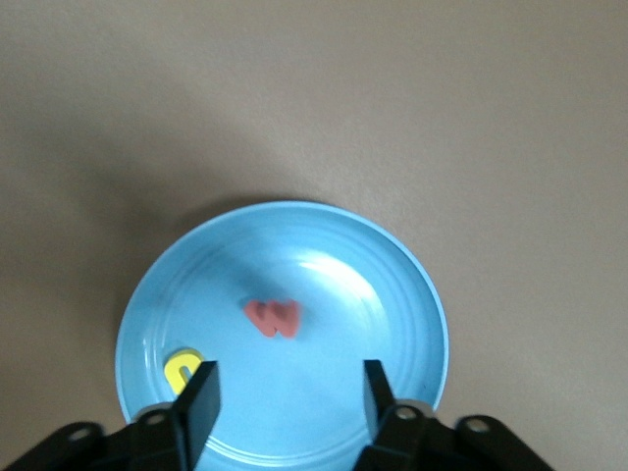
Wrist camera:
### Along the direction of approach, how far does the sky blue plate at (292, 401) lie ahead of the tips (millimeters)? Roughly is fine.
Approx. 77 mm

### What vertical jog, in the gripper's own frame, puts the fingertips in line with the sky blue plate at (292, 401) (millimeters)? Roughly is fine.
Down 57 mm

